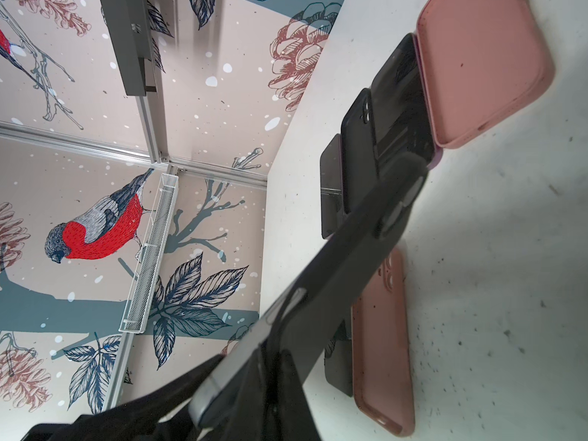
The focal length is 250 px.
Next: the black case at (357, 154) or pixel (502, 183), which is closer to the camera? pixel (502, 183)
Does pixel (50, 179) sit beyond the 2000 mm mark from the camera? no
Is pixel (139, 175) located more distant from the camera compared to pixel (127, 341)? yes
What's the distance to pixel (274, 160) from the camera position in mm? 873 mm
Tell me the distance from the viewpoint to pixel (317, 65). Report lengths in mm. 578 mm
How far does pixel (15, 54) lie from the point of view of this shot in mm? 571 mm
